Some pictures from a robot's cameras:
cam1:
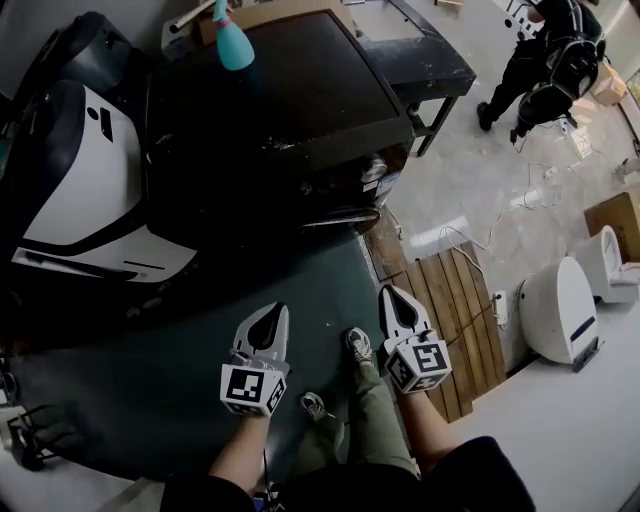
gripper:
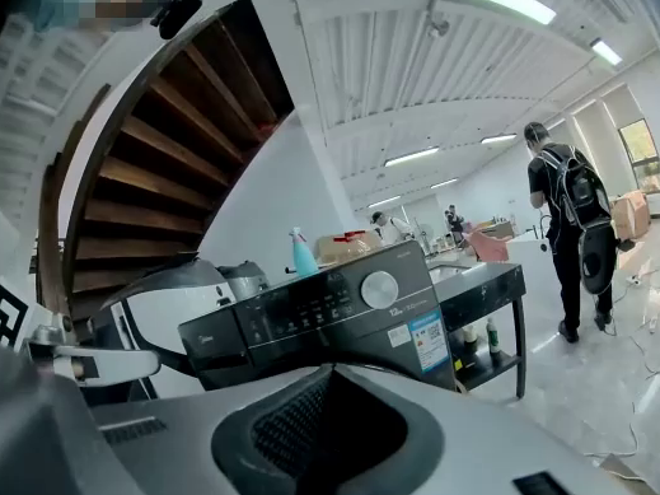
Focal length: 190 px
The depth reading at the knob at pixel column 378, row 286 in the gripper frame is three hundred nineteen millimetres.
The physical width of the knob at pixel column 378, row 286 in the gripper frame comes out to sixty-five millimetres.
